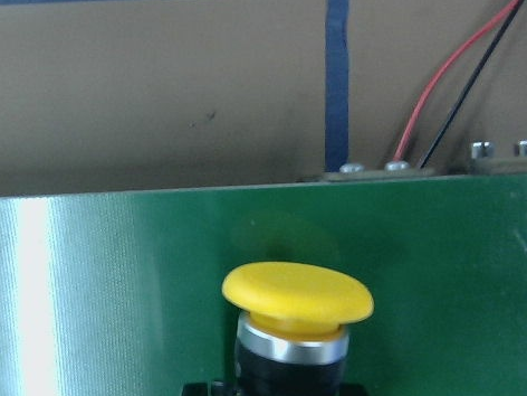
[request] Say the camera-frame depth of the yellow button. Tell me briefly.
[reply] Depth: 0.139 meters.
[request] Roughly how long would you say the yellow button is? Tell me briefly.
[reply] 0.042 meters, roughly.
